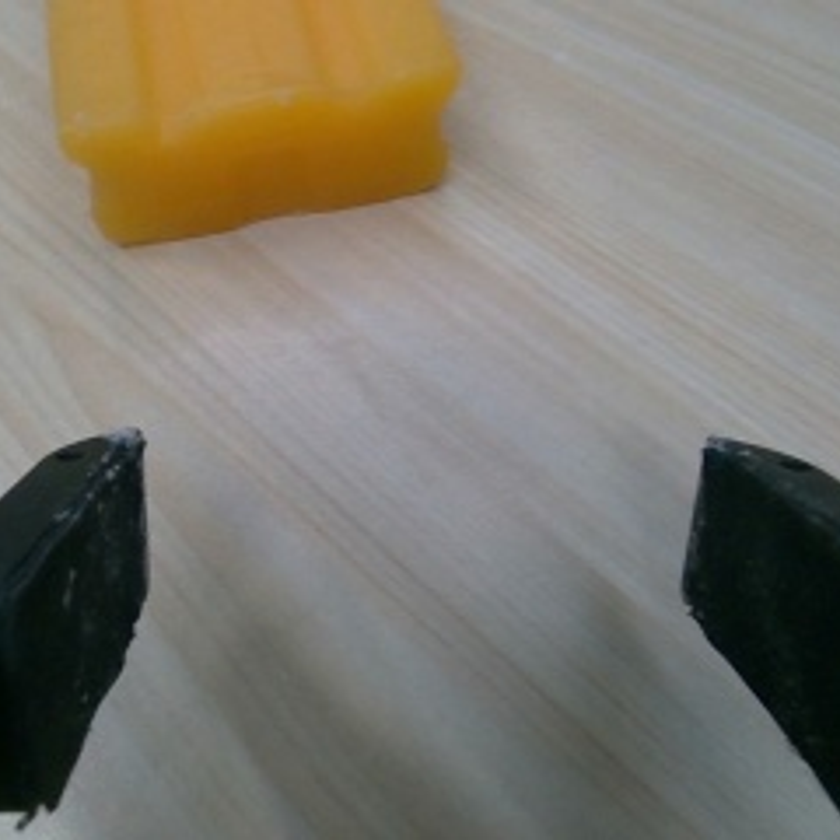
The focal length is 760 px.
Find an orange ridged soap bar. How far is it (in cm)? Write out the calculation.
Position in the image: (246, 110)
Endpoints: (57, 122), (439, 122)
Apparent size = 439 - 57 = 382 px
True size ≈ 6.8 cm
Depth = focal length × true size / apparent size = 760 × 6.8 / 382 = 13.5 cm
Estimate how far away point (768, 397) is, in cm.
13.5
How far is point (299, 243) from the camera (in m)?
0.153
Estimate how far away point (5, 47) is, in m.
0.183
